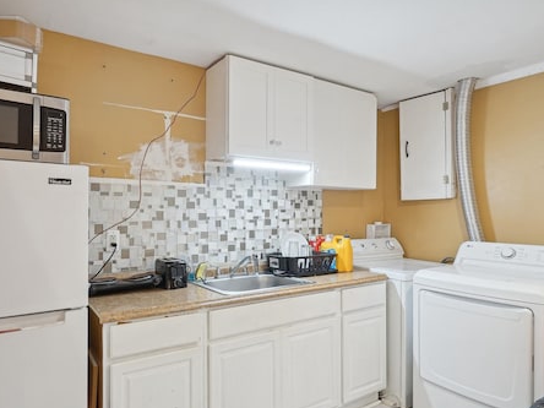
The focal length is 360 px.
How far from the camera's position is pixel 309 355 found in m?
2.15

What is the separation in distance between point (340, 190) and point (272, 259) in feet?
3.42

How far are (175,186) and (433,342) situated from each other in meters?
1.93

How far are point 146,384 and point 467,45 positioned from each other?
2614 millimetres

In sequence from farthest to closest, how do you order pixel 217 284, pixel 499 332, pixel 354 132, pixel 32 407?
pixel 354 132, pixel 217 284, pixel 499 332, pixel 32 407

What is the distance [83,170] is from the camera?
1449 mm

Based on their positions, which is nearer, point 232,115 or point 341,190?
point 232,115

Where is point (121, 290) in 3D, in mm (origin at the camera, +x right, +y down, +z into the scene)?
(-823, 477, 1897)

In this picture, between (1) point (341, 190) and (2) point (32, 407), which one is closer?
(2) point (32, 407)

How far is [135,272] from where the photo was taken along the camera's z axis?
7.05ft

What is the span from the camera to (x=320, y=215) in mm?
3117

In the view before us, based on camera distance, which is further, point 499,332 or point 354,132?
point 354,132

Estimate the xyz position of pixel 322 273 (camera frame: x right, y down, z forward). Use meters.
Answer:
(0.36, 0.51, 2.58)

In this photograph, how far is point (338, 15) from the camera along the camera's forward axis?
1.89 metres

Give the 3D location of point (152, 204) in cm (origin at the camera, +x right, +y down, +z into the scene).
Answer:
(-77, 0, 226)

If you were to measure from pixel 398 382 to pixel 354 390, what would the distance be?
387mm

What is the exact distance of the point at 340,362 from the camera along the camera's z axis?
2291 millimetres

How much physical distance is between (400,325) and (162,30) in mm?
2424

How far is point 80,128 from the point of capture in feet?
6.74

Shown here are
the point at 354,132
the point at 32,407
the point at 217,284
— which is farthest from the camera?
the point at 354,132

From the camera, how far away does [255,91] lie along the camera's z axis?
93.0 inches

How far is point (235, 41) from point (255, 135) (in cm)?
57

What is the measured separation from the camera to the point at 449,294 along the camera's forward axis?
7.17 ft
